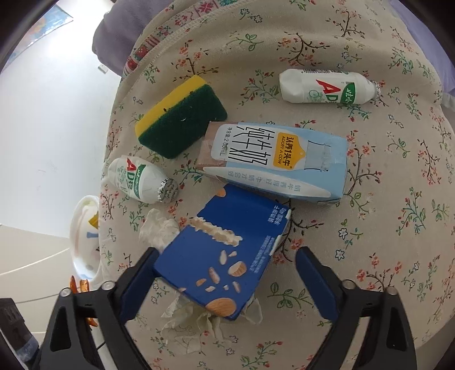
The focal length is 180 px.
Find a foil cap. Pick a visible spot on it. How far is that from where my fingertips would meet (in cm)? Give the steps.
Where the fingertips would meet: pixel (230, 248), depth ≈ 12.9 cm
Foil cap: pixel (167, 190), depth ≈ 16.6 cm
Forward = object depth − fingertip depth = 16.6 − 12.9 = 3.7 cm
Right of the fingertips ≈ -6.1 cm
Down from the fingertips ≈ -4.6 cm
Distance = √(forward² + right² + down²) = √(3.7² + (-6.1)² + (-4.6)²) = 8.5 cm
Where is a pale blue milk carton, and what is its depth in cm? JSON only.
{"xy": [281, 162], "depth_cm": 12.3}
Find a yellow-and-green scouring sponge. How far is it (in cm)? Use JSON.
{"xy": [179, 113], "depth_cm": 14.5}
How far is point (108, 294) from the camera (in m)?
0.06
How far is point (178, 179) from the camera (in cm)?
18.9
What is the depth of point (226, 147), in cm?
13.5
